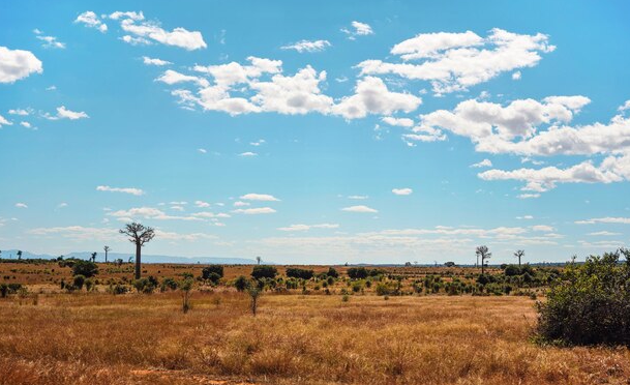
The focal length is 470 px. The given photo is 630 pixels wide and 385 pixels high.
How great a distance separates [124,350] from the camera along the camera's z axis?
16.0 metres

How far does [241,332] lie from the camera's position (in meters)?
18.2

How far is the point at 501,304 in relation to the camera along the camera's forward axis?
42.7m

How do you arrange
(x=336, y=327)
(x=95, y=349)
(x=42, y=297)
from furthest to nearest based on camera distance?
(x=42, y=297) → (x=336, y=327) → (x=95, y=349)

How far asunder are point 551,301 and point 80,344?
19.1 meters

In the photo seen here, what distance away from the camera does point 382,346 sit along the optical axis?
1630cm

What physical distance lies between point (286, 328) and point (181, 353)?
17.8 ft

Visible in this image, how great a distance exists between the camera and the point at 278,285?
72.6m

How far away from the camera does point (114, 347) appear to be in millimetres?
16142

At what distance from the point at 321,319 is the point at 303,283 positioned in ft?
170

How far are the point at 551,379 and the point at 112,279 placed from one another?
73.9 metres

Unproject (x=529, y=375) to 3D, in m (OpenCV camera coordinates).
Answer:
(5.99, 5.12, 13.02)

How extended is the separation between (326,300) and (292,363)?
30.3 m

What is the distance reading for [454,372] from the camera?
13.5m

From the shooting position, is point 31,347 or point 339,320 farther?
point 339,320

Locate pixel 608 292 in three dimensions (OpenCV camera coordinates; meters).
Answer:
(12.08, 4.11, 19.08)

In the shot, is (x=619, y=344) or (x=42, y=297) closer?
(x=619, y=344)

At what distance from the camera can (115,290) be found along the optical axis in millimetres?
48964

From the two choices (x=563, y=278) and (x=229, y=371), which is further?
(x=563, y=278)

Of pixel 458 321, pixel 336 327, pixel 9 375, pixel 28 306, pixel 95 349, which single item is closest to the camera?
pixel 9 375

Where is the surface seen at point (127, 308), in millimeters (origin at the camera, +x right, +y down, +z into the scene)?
(-12388, 7720, 30986)

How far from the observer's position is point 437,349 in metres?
15.8

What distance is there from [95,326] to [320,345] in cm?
1062
